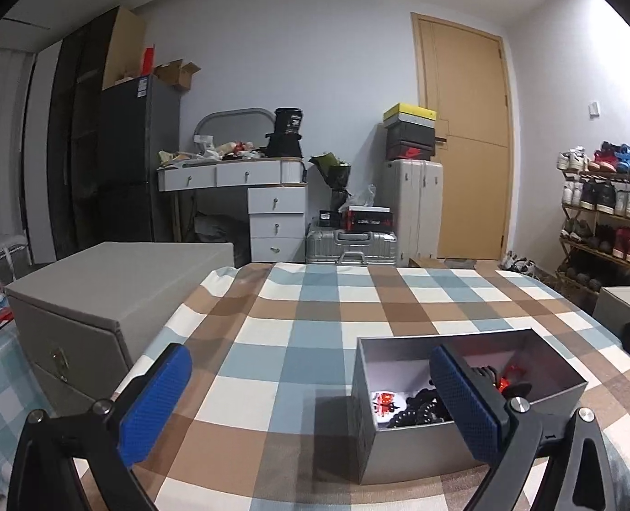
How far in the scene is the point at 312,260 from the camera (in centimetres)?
145.3

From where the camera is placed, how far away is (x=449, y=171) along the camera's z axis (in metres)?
1.961

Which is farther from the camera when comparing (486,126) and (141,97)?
(486,126)

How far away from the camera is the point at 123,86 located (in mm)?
1348

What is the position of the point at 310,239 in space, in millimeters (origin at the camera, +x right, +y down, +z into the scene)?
(-22, -84, 1434)

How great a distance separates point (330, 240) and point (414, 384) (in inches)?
47.77

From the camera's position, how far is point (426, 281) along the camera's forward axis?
50.4cm

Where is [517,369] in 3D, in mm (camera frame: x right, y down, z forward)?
(203, 110, 210)

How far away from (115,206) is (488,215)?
289.0 cm

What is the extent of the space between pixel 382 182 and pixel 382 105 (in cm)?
60.7

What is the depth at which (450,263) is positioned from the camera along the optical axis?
2.051m

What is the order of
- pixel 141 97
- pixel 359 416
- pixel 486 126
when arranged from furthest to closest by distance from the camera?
pixel 486 126
pixel 141 97
pixel 359 416

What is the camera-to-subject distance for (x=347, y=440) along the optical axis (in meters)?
0.178

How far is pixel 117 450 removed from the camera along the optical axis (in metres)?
0.043

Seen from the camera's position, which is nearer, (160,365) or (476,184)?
(160,365)

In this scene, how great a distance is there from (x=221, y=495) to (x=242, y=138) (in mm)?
2060

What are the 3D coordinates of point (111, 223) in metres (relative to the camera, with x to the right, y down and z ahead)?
(-1.459, -0.248, 1.634)

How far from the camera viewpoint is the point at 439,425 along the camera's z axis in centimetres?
11.9

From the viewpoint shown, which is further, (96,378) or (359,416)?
(96,378)

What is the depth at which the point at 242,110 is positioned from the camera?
71.13 inches

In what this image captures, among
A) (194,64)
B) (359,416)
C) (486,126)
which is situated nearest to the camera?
(359,416)

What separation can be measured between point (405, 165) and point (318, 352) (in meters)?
1.433

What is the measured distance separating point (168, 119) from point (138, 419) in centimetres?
220.1
